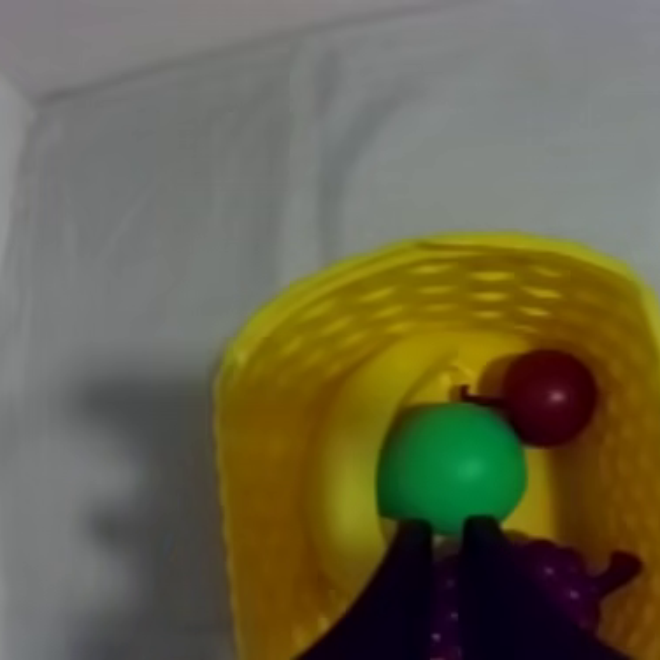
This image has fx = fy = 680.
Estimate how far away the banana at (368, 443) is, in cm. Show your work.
Actual size ≈ 12.3 cm
Endpoints: (323, 571), (406, 340)
Size in pixels = √((406 − 323)² + (571 − 340)²) = 245 px
Distance = focal length × actual size ÷ size in pixels = 680 × 12.3 ÷ 245 = 34.1 cm
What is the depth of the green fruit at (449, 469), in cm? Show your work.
Actual size ≈ 7.0 cm
Endpoints: (378, 469), (525, 469)
Size in pixels = 525 − 378 = 147 px
Distance = focal length × actual size ÷ size in pixels = 680 × 7.0 ÷ 147 = 32.4 cm
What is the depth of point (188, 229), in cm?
41.9
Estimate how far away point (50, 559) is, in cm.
37.8
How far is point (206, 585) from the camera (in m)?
0.368
